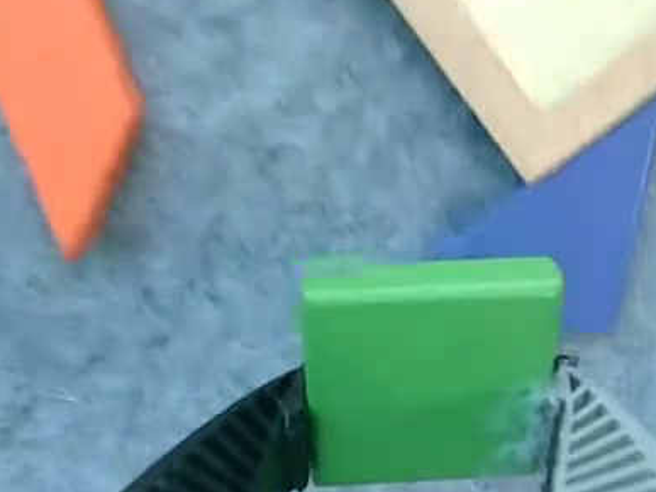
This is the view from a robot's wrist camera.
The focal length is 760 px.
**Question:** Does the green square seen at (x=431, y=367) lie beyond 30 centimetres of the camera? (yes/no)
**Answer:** no

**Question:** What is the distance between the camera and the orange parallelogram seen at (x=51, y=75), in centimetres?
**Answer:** 15.9 centimetres.

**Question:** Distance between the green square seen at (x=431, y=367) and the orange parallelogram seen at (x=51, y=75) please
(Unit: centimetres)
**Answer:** Roughly 9.8 centimetres in a straight line.

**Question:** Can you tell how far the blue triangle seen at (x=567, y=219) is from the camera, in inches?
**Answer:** Approximately 6.0 inches.

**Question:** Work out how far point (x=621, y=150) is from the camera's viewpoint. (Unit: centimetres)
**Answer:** Approximately 14.9 centimetres.

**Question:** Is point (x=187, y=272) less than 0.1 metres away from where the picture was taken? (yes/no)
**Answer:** no

